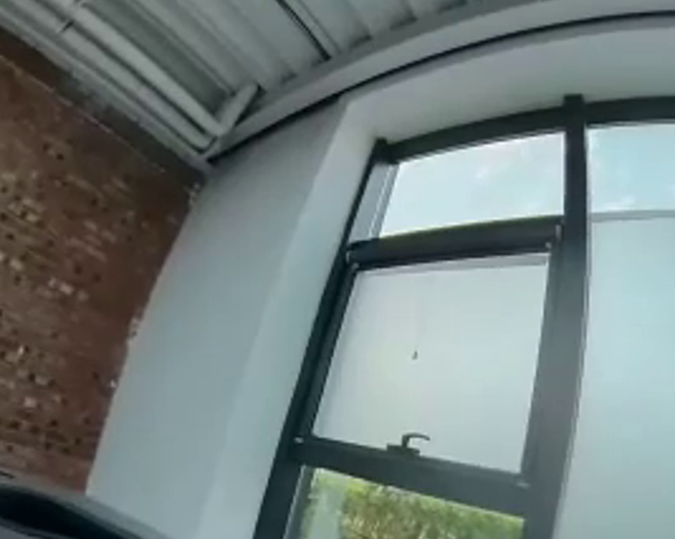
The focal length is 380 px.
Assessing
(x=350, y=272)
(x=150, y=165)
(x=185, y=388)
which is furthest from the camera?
(x=150, y=165)

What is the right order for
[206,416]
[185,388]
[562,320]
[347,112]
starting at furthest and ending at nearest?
[347,112]
[185,388]
[206,416]
[562,320]

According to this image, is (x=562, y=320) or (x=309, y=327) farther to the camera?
(x=309, y=327)

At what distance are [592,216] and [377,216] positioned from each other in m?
0.92

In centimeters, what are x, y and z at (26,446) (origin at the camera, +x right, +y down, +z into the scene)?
(-154.8, 72.0, 147.7)

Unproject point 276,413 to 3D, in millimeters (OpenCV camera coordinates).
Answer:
(-231, 511, 1326)

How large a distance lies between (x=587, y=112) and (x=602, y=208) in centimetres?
49.7

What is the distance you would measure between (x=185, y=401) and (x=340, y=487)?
687mm

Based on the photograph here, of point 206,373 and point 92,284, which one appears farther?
point 92,284

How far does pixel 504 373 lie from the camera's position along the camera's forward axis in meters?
1.05

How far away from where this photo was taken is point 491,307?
1.21 metres

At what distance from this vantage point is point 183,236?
227.4cm

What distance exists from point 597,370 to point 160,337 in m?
1.84

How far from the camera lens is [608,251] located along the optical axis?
1131mm

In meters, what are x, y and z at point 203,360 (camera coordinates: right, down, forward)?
(-0.528, 0.331, 1.449)

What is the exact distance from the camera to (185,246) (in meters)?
2.17

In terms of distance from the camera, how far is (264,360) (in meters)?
1.32

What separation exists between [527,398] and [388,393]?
0.47m

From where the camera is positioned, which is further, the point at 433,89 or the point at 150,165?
the point at 150,165

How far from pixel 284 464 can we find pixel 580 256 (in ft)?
4.03

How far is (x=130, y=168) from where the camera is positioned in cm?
217.3

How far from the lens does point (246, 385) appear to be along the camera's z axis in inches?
48.89

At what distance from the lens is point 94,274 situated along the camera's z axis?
1.94 metres
